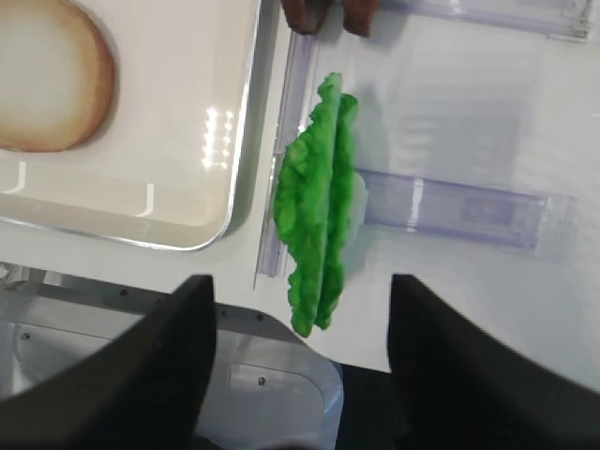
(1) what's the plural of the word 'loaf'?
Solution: the plural of 'loaf' is 'loaves'.
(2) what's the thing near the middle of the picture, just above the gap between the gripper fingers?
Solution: it's a bright green, ruffled piece that looks like a lettuce leaf.
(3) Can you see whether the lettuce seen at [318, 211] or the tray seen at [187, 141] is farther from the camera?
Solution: The tray is more distant.
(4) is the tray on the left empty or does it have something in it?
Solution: it has something in it.
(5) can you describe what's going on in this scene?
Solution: a dark two-fingered gripper is above a white surface, with a frilly green leaf-like piece lying in front of it. a pale tray with a round, bread-like item sits on the left, and clear plastic strips run across the surface. there's also a grey metal-looking part at the bottom left.
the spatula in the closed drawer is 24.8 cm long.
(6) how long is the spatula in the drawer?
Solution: 24.8 cm
